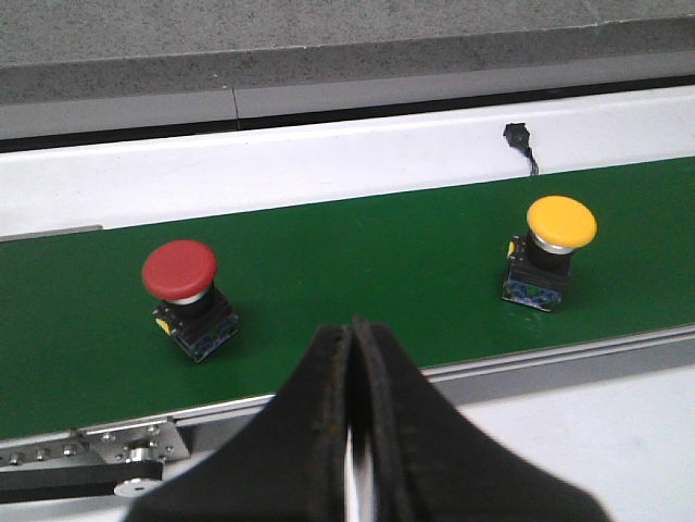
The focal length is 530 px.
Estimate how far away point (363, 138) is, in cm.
56.6
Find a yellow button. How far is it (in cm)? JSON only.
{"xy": [558, 218], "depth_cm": 31.6}
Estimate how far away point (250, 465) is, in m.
0.064
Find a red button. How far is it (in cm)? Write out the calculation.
Position in the image: (179, 269)
Edge pixels: (143, 281), (215, 257)
Size in pixels = sqrt((215 - 143)^2 + (281 - 257)^2) = 76 px
Real size ≈ 3.9 cm
Distance = focal length * real size / size in pixels = 530 * 3.9 / 76 = 27.2 cm
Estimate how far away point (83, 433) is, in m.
0.303
